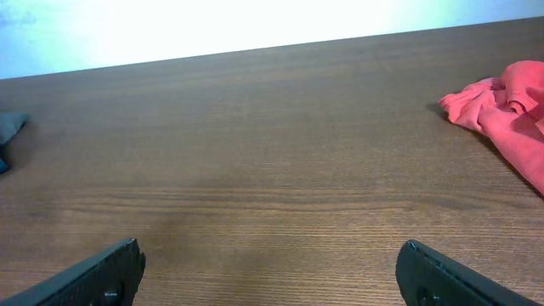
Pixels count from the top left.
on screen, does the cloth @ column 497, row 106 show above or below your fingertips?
above
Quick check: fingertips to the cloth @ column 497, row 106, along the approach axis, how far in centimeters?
24.0
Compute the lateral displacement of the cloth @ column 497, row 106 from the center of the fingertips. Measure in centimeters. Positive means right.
+26.2
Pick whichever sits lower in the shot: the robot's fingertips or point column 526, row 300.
point column 526, row 300
